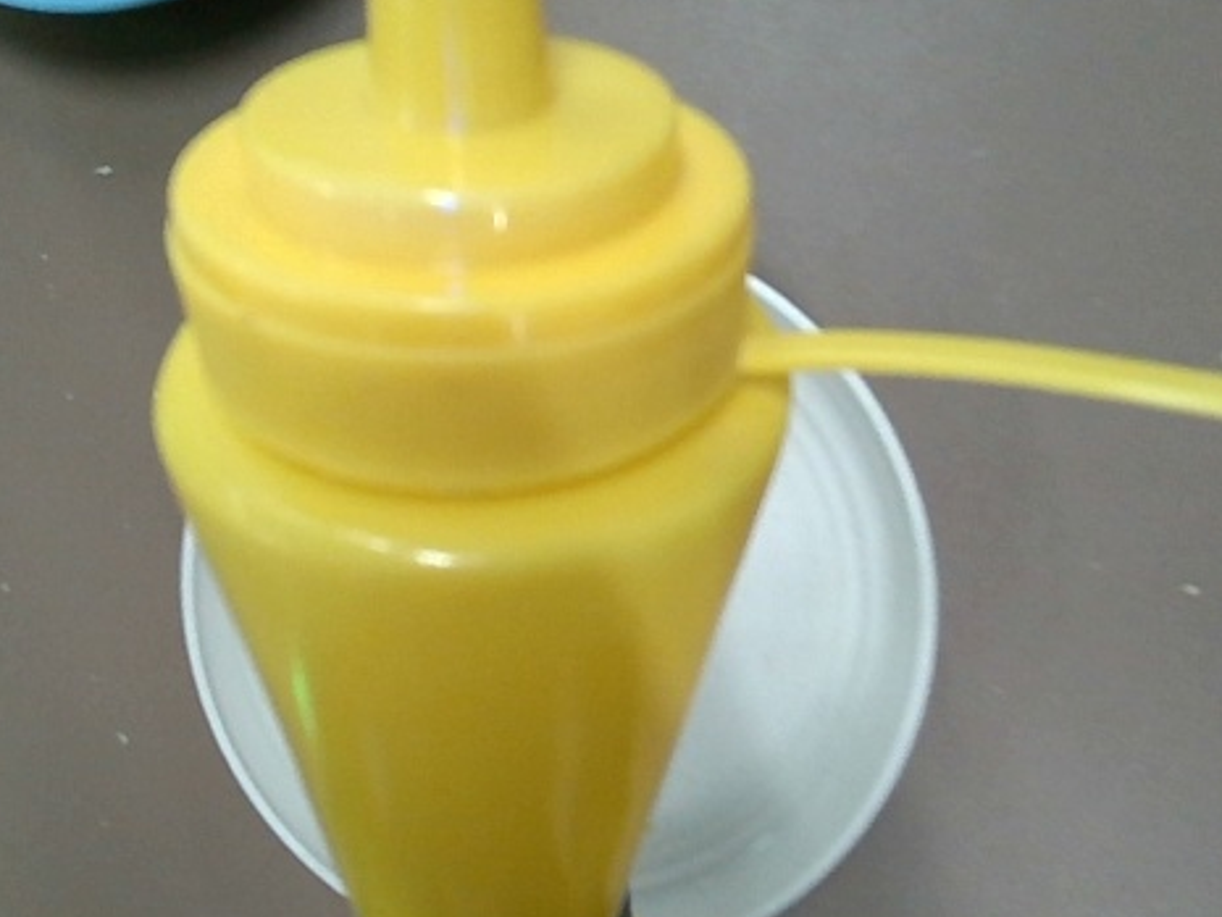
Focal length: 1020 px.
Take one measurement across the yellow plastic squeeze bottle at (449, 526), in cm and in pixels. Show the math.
Real size ≈ 3.8 cm
Edge pixels: (195, 526), (750, 526)
Size in the image = 750 − 195 = 555 px
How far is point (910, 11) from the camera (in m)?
0.254
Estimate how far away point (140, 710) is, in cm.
31.3
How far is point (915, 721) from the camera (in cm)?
24.5
